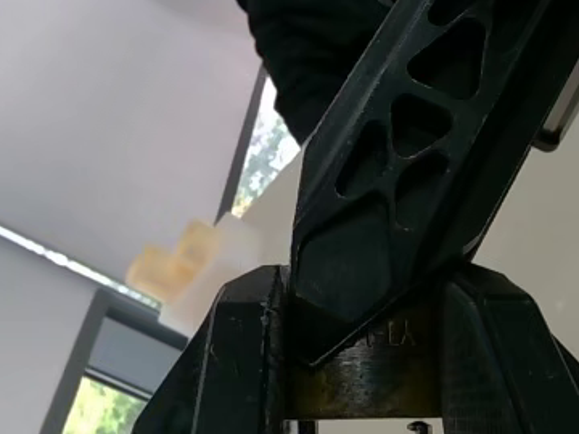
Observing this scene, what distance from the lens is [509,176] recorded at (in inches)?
3.74

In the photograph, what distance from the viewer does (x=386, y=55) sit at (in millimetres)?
101

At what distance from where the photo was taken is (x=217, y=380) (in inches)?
2.68

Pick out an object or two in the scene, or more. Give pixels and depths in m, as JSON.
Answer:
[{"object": "brass padlock", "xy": [367, 381], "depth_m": 0.091}]

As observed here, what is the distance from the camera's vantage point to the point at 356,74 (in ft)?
0.343

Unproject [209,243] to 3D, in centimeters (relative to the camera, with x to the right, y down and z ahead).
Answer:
(-8.6, 2.9, 69.4)

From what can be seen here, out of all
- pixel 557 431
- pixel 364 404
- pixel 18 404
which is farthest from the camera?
pixel 18 404

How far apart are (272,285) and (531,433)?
3.7 centimetres

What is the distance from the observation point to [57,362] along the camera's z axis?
906mm

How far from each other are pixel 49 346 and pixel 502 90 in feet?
3.034

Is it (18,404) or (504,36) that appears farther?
(18,404)

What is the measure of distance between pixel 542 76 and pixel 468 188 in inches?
0.84

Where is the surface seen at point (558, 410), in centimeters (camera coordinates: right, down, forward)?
(2.7, 2.0, 6.3)

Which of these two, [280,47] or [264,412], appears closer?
[264,412]

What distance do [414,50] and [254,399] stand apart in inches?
2.31

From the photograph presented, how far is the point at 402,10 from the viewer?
0.341 ft

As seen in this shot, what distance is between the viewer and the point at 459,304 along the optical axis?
8.0 cm

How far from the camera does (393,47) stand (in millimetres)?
100
